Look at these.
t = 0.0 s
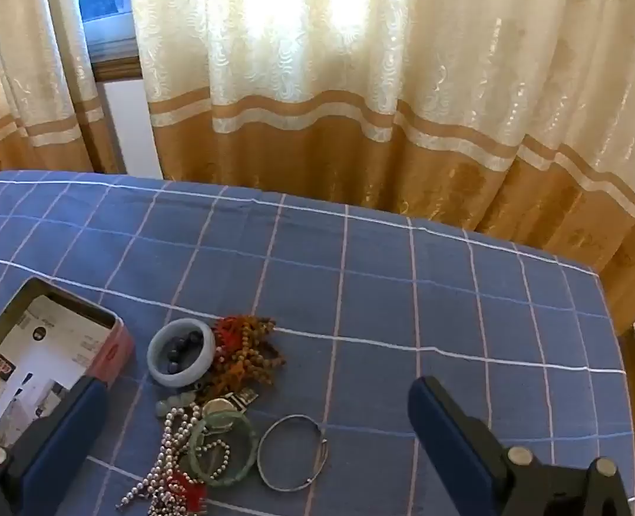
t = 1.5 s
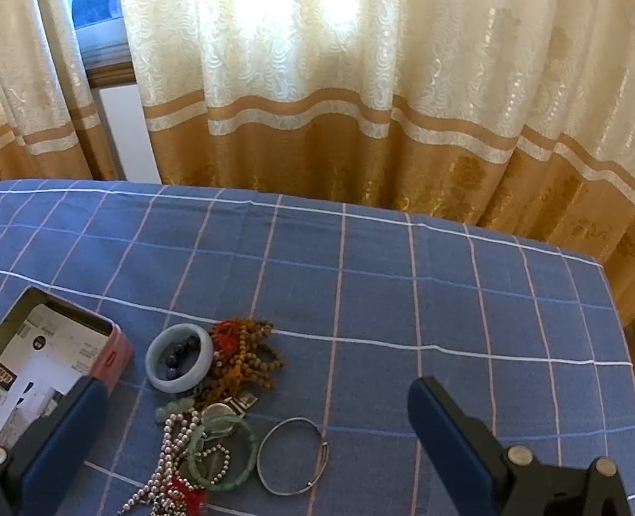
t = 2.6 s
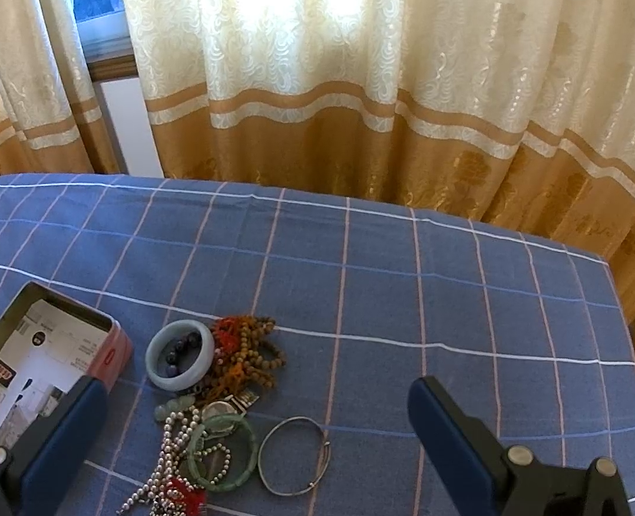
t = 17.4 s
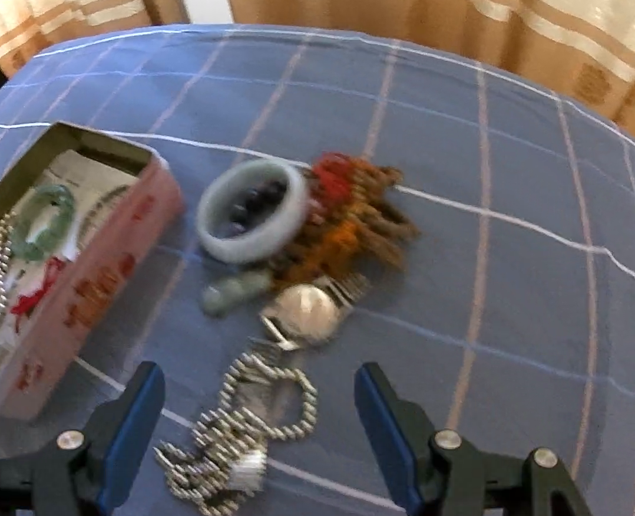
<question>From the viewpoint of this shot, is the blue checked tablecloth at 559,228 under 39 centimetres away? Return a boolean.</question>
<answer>true</answer>
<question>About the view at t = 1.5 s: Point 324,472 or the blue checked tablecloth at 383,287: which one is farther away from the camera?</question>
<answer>the blue checked tablecloth at 383,287</answer>
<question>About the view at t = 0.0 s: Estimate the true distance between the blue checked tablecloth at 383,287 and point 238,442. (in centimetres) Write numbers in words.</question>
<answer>twenty-three centimetres</answer>
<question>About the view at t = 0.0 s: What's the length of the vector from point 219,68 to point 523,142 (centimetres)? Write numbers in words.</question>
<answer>seventy centimetres</answer>
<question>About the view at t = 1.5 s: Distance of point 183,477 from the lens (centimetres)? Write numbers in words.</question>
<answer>twenty-five centimetres</answer>
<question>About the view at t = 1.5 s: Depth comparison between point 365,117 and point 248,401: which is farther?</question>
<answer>point 365,117</answer>
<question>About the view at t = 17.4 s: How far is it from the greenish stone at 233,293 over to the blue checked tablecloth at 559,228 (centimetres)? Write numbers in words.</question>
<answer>twenty-three centimetres</answer>
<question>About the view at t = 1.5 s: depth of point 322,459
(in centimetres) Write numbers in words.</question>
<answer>twenty-eight centimetres</answer>
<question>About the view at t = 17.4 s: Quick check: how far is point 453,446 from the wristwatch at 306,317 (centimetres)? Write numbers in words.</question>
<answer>twelve centimetres</answer>
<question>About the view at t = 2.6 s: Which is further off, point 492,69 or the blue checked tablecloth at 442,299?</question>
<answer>point 492,69</answer>
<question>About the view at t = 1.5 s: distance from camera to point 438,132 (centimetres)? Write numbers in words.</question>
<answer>seventy-one centimetres</answer>
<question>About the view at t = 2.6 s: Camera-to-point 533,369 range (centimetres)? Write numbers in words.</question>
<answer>thirty-four centimetres</answer>
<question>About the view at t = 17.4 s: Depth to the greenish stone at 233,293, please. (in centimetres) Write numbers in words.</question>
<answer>twenty centimetres</answer>
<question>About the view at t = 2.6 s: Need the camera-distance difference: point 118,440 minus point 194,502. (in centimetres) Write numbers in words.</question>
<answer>four centimetres</answer>
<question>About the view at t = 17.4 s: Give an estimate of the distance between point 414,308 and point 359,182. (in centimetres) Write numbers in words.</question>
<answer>eight centimetres</answer>
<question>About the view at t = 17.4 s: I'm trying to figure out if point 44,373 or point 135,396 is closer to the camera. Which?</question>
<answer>point 135,396</answer>
